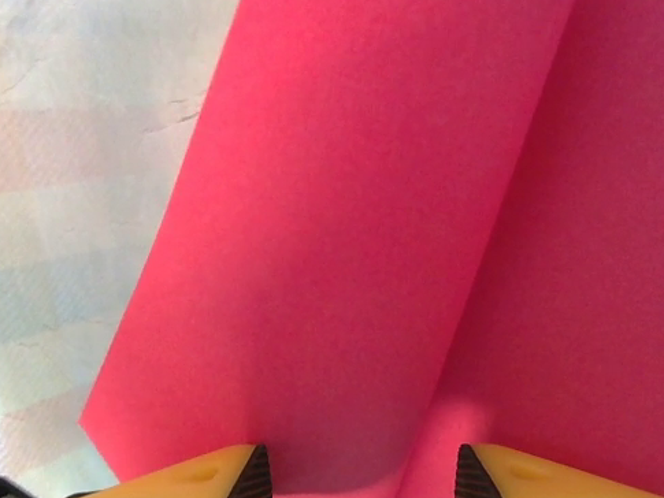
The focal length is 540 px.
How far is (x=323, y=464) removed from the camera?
3.76 inches

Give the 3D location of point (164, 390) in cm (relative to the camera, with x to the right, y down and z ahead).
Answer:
(-3.1, 2.6, 9.9)

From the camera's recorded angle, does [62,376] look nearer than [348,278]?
No

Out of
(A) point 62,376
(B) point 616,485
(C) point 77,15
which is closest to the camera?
(B) point 616,485

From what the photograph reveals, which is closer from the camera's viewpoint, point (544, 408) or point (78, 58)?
point (544, 408)

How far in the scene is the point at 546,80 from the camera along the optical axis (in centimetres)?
7.5

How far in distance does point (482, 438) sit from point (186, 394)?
5.4 cm

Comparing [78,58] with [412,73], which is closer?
[412,73]

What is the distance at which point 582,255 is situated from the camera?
7.7cm

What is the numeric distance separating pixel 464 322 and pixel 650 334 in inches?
1.14

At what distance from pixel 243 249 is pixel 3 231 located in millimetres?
209

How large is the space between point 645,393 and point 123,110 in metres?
0.144

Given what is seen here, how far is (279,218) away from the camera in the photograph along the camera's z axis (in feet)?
0.283

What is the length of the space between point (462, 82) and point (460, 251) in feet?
0.081

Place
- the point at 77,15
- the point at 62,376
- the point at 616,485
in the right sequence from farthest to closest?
the point at 62,376 → the point at 77,15 → the point at 616,485

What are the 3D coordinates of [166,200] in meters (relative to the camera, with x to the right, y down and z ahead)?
(-0.045, -0.013, 0.150)

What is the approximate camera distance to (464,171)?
80 millimetres

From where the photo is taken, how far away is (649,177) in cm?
6.9

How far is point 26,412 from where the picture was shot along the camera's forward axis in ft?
0.953

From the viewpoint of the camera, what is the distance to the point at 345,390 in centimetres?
9.1

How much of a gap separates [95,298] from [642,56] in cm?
18.6

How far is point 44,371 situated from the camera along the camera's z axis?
255 millimetres

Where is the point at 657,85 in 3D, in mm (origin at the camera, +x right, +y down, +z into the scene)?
(41, -21, 66)
